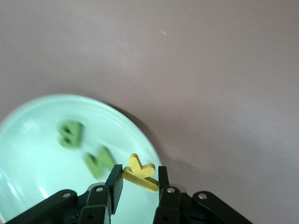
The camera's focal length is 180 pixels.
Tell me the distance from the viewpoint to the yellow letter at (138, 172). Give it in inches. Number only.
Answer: 5.9
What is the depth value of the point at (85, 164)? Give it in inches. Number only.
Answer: 8.6
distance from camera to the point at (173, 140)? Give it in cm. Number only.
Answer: 21.0
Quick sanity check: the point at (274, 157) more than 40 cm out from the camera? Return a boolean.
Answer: false
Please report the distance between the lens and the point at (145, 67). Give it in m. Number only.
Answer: 0.200
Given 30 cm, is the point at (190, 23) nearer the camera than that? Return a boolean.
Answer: true
